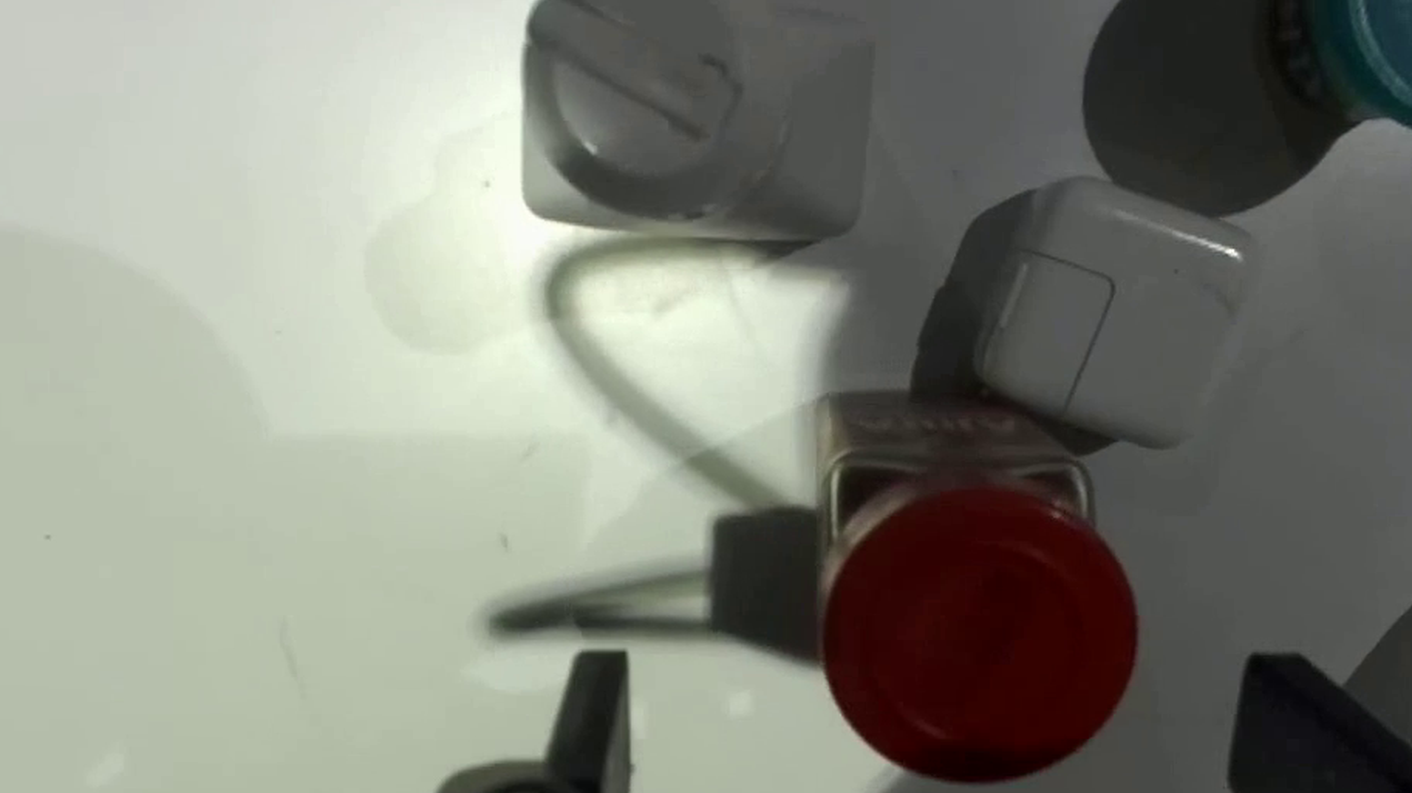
grip width for the red cap: 4.3 centimeters.
depth at the red cap: 15.6 centimeters.
